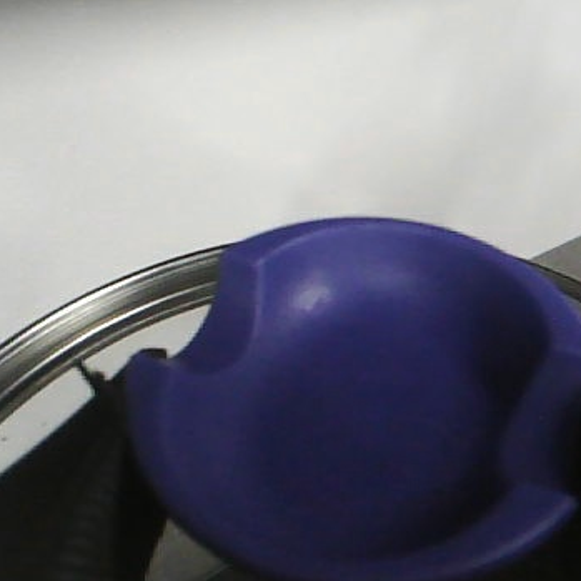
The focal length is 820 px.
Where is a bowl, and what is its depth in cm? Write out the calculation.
Location: (360, 428)
Endpoints: (129, 363), (574, 441)
Span in pixels = sqrt((574 - 129)^2 + (441 - 363)^2) = 452 px
Actual span: about 5.8 cm
Distance = focal length * actual span / span in pixels = 820 * 5.8 / 452 = 10.5 cm
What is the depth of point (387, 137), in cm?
49.5
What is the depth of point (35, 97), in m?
0.355
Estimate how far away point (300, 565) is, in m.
0.087
